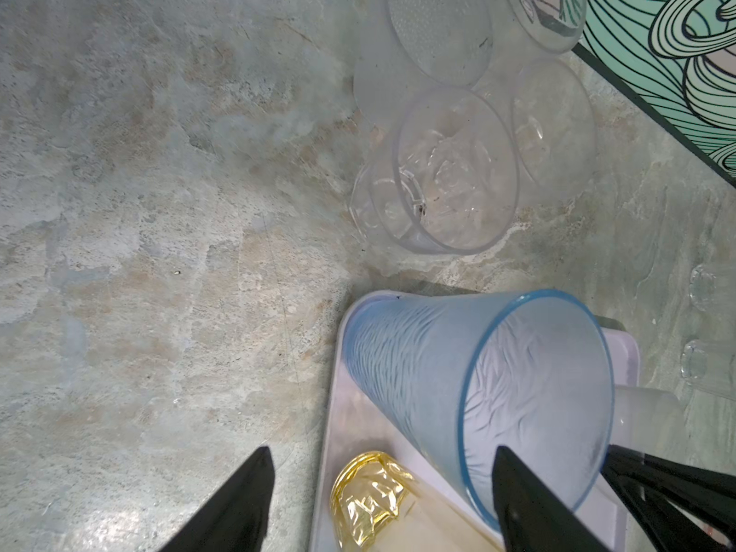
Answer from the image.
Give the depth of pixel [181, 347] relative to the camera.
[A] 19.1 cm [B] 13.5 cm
A
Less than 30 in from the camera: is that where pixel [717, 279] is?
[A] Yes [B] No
A
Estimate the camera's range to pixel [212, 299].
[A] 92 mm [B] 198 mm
B
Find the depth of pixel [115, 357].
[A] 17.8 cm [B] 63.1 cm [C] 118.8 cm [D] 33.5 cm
A
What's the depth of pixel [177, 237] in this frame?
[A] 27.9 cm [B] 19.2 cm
B
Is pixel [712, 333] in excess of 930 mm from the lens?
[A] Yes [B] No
B
